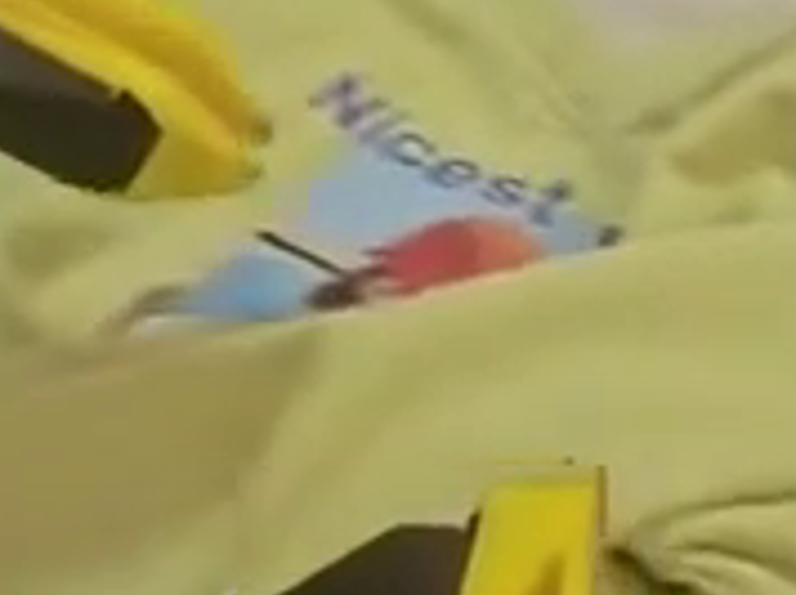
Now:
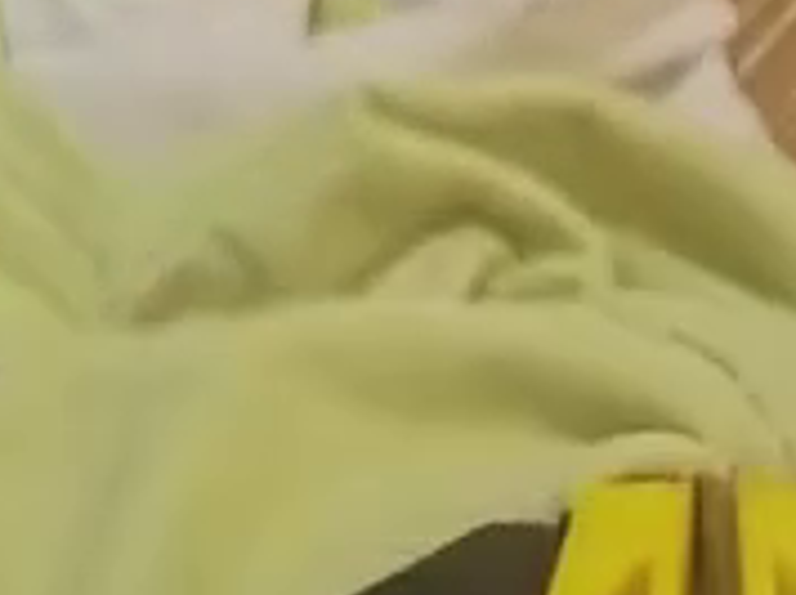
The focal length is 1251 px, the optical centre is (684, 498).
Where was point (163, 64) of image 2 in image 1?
out of view
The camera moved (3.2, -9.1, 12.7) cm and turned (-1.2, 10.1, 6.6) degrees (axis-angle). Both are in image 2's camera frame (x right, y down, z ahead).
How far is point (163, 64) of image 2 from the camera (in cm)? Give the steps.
In image 1: out of view, so can't triangulate
Estimated depth ≈ 34.5 cm
